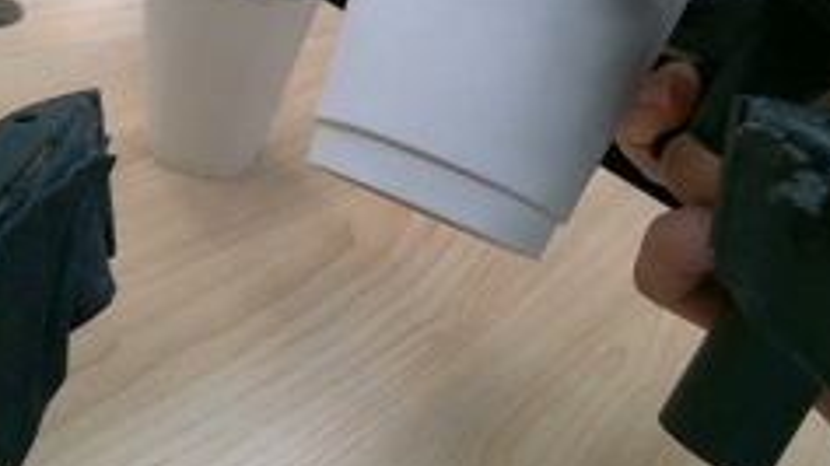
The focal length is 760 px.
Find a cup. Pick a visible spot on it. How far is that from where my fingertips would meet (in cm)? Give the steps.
Where the fingertips would meet: at (400, 173), depth ~ 11.4 cm
Cup: at (215, 92), depth ~ 34.7 cm
Ahead = object depth - fingertip depth = 34.7 - 11.4 = 23.3 cm
Right of the fingertips ~ -6.4 cm
Down from the fingertips ~ -2.1 cm
Straight-line distance = sqrt(ahead**2 + right**2 + down**2) = sqrt(23.3**2 + (-6.4)**2 + (-2.1)**2) = 24.3 cm
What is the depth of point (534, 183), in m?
0.156
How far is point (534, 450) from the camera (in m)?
0.287
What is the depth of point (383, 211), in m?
0.391
